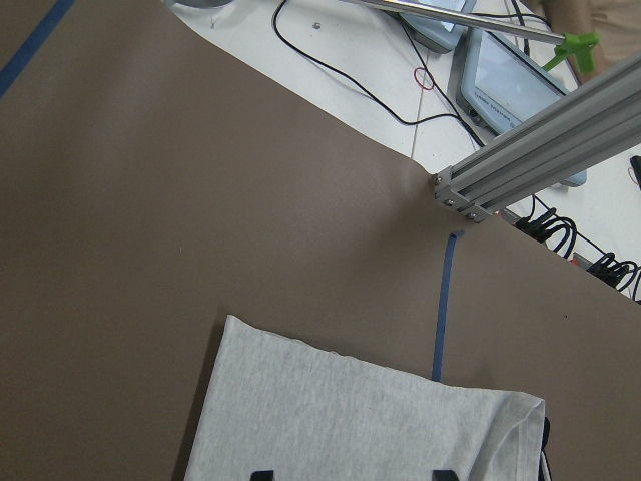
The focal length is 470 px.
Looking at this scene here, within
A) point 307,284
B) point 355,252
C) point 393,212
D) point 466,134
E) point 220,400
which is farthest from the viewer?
point 466,134

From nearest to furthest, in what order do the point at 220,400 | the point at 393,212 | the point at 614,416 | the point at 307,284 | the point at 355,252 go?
the point at 220,400 → the point at 307,284 → the point at 355,252 → the point at 393,212 → the point at 614,416

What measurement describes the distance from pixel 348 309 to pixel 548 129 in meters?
0.221

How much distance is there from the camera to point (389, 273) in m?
0.429

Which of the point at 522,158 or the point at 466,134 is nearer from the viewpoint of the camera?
the point at 522,158

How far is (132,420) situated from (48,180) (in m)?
0.165

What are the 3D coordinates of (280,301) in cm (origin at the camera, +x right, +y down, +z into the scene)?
(-3.1, 4.5, 36.4)

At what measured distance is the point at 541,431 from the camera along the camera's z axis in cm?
44.5

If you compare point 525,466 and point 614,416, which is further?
point 614,416

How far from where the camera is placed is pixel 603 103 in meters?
0.347

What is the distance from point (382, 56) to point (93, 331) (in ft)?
1.907

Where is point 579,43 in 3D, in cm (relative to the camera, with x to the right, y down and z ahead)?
(47.2, -36.5, 84.7)

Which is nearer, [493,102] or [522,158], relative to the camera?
[522,158]

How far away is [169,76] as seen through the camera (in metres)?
0.381

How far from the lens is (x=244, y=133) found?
1.310ft

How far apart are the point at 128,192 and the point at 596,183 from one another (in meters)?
0.880

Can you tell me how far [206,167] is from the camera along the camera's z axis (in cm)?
37.0

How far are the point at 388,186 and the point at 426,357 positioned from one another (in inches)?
6.59

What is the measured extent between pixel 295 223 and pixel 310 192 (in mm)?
36

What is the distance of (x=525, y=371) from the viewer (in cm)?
47.6

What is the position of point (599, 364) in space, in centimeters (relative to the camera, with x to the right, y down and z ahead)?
(32.5, 14.1, 54.3)

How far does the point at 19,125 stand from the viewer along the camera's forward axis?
31.0 cm

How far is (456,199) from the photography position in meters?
0.480
